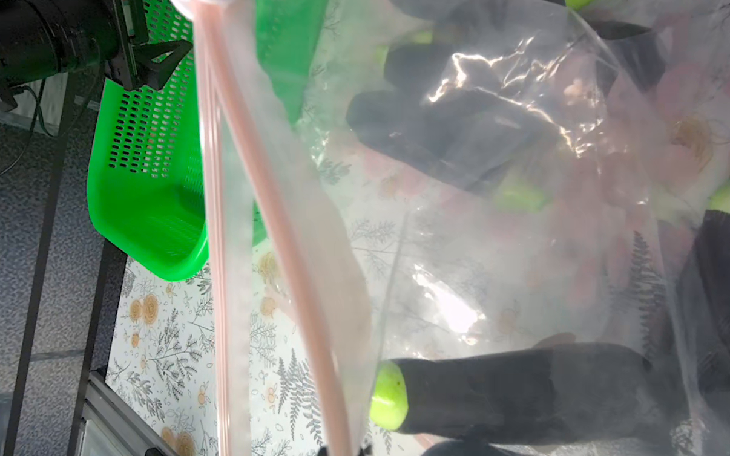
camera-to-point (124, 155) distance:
478mm
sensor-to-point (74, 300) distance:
587mm
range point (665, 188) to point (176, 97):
504mm
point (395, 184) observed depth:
321mm
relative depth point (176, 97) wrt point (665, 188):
259mm
